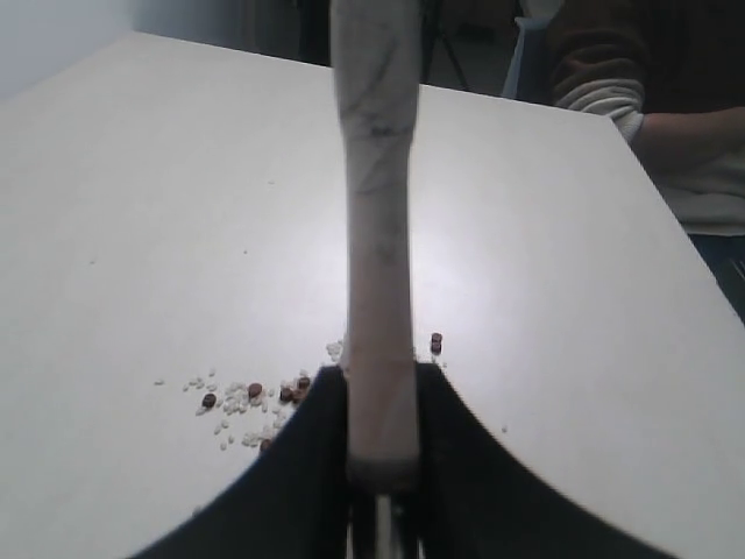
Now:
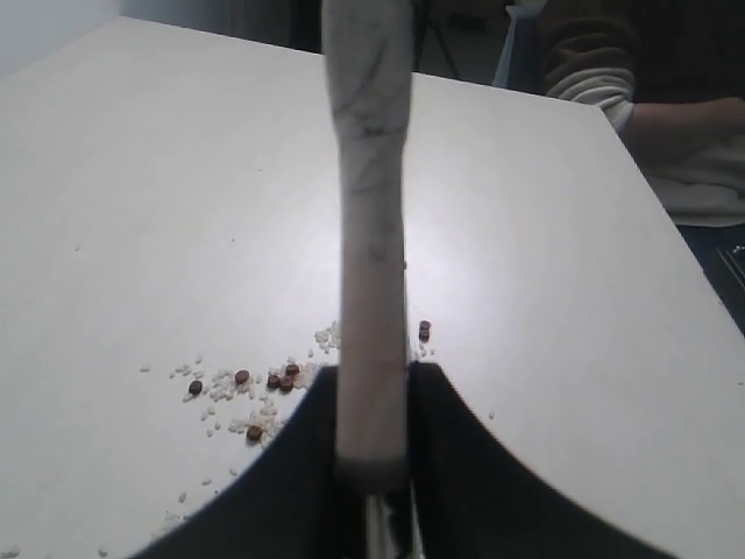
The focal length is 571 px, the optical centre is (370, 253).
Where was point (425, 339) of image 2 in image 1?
[437, 352]
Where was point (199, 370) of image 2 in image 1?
[212, 383]
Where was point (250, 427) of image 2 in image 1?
[263, 441]
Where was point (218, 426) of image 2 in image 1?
[231, 440]
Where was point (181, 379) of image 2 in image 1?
[194, 392]
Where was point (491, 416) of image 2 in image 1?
[504, 429]
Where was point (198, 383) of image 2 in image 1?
[212, 396]
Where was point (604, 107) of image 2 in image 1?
[614, 118]
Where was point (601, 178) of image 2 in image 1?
[611, 189]
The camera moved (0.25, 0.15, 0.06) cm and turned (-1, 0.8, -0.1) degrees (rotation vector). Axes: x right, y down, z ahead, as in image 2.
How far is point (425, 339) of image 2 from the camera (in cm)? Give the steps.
Match in image 1: (437, 352)
Lens distortion: small
Without the rotation = (437, 352) rotated by (1, -0.8, 0.1) degrees = (429, 342)
Shift in x = 429 - 425 = 4 px, too small to triangulate
Depth ≈ 37.8 cm
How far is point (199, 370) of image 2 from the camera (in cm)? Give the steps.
Match in image 1: (212, 383)
Lens distortion: small
Without the rotation = (212, 383) rotated by (1, -0.8, 0.1) degrees = (204, 373)
Shift in x = 204 - 199 = 5 px, too small to triangulate
Depth ≈ 32.9 cm
